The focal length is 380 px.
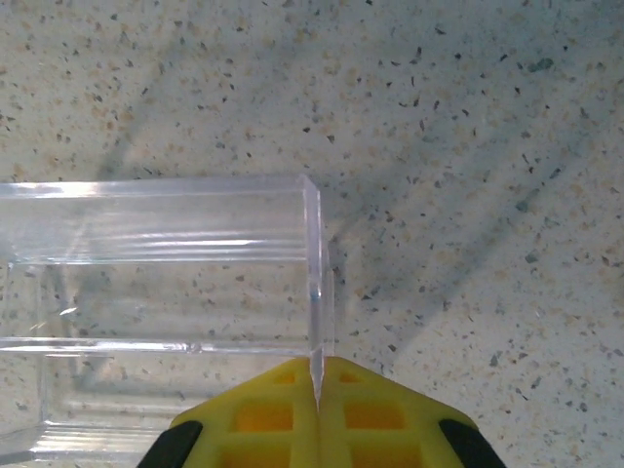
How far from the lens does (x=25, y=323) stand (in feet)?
0.46

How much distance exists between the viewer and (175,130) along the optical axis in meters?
0.13

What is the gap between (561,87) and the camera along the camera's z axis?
118mm

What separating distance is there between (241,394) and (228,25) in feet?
0.37

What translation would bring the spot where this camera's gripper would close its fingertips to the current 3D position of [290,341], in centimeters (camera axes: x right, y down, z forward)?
(-1.0, 0.2, 4.0)

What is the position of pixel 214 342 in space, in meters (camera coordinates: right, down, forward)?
(-0.035, 0.037, 0.135)

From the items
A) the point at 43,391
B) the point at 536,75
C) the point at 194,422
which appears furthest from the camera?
the point at 43,391

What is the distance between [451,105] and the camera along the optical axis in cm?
12.1

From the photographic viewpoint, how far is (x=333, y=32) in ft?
0.40

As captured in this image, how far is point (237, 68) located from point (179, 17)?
0.03 meters

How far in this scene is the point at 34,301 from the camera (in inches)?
5.44

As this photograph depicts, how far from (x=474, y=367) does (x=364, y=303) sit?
4.4cm

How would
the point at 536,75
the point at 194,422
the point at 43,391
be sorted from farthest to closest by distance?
the point at 43,391
the point at 536,75
the point at 194,422

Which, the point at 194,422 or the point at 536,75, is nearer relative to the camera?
the point at 194,422

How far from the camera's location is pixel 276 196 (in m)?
0.13

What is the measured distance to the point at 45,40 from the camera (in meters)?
0.13

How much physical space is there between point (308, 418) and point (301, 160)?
0.08m

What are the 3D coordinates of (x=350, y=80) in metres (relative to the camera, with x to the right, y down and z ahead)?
(0.012, -0.051, 0.122)

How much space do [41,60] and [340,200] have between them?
112mm

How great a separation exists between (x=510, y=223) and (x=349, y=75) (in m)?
0.07

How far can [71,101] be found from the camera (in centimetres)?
12.9

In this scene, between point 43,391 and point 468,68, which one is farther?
point 43,391

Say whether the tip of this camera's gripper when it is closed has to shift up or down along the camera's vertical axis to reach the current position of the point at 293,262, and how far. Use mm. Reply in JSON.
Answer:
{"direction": "up", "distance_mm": 26}

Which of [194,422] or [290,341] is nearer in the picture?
[194,422]

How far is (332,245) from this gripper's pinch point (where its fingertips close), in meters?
0.05

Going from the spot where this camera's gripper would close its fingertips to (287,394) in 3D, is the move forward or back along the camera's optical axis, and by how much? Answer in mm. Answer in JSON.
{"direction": "back", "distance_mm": 21}

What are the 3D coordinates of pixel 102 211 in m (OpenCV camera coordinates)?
(-0.073, -0.009, 0.131)
